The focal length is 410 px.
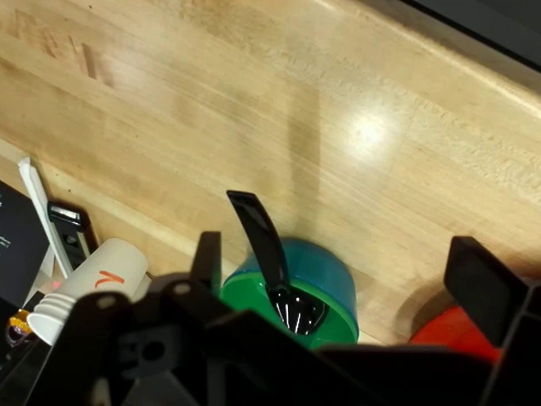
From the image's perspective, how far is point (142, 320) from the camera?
0.107 metres

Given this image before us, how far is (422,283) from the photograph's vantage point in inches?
13.42

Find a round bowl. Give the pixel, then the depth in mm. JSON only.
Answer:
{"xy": [323, 271], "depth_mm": 321}

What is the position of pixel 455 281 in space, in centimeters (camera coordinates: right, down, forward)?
(6.9, 2.9, 15.6)

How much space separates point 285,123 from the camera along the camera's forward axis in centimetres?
28.1

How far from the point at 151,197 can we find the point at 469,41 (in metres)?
0.284

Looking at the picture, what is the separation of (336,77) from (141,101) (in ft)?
0.496

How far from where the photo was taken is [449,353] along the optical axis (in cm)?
9.5

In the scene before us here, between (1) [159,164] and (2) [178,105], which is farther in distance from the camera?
(1) [159,164]

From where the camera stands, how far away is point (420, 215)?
0.295 metres

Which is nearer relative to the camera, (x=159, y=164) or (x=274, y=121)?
(x=274, y=121)

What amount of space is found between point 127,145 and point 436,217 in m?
0.252

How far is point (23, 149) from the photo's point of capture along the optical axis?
1.330 ft

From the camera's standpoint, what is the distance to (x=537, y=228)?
27.1 centimetres

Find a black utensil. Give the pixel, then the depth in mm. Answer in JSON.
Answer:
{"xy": [259, 237], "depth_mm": 247}

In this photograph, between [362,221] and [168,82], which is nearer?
[168,82]

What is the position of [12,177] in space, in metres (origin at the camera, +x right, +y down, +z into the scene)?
(-0.287, -0.028, 0.452)

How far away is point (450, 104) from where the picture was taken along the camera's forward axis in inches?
9.29
